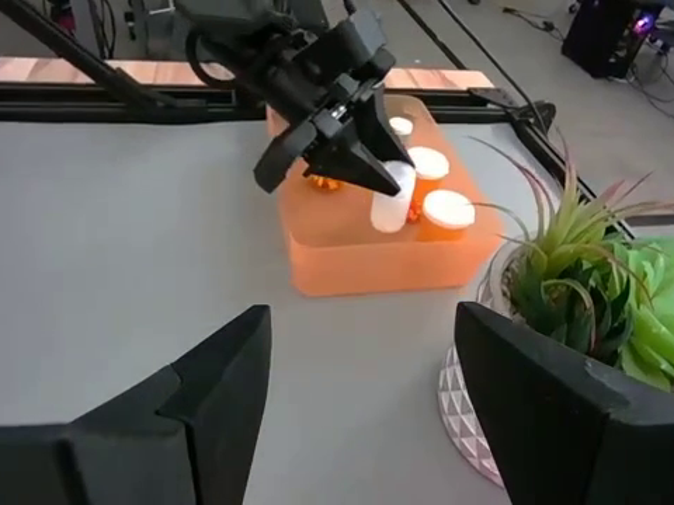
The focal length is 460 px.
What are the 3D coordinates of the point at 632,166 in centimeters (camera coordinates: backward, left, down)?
(-222.6, -143.8, -42.0)

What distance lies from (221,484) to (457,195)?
1.229 feet

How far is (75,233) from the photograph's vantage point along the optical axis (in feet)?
1.361

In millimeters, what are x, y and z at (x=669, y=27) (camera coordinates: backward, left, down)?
(-3029, -2209, -1499)

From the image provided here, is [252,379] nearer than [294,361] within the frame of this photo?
Yes

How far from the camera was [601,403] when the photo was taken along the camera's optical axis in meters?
0.062

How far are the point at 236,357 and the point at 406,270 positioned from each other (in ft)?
1.047

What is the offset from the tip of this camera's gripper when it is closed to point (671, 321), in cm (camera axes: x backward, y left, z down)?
(-10.4, -14.7, 1.5)

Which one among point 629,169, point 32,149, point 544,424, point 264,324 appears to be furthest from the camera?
point 629,169

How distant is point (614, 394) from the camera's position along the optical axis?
0.064 meters

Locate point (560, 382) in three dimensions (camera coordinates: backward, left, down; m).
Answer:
(-0.068, -0.033, 0.019)

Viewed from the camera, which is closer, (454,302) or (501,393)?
(501,393)

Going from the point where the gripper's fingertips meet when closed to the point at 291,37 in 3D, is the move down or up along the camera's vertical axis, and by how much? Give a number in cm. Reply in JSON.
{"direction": "up", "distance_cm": 18.3}

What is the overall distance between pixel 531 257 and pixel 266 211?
0.288 m

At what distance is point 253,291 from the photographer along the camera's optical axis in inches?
15.51

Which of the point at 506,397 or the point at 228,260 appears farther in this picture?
the point at 228,260

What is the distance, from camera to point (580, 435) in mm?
65

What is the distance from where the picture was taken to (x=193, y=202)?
46.4 cm

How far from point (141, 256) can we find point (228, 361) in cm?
36.6

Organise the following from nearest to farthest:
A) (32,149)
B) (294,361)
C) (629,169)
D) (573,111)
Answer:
(294,361), (32,149), (629,169), (573,111)

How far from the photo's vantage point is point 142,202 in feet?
1.492

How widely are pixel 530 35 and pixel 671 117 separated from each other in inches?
48.37

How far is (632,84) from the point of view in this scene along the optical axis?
9.725 ft

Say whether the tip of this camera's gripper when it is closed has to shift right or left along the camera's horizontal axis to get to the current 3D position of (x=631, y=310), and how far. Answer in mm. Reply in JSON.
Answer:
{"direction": "right", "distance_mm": 126}

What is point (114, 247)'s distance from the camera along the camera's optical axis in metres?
0.409

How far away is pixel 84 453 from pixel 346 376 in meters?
0.321

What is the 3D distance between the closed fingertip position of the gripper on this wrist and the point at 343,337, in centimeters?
26.8
